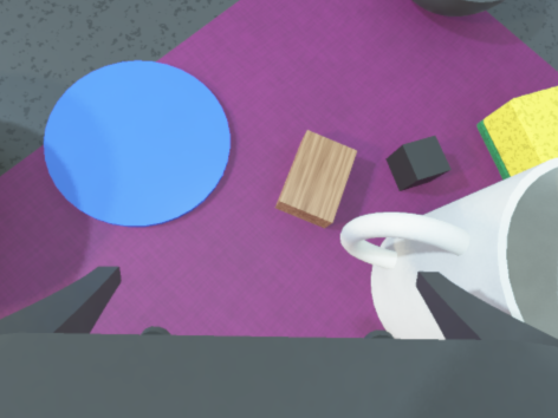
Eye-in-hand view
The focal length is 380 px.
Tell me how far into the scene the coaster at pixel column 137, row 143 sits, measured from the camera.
Close to 21.6 centimetres.
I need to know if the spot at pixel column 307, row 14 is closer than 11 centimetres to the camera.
No
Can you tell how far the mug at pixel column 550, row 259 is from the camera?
I'd say 19.8 centimetres.
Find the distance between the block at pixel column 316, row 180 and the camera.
Roughly 21.5 centimetres from the viewpoint.
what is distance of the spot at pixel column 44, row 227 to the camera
20.0 centimetres, roughly.
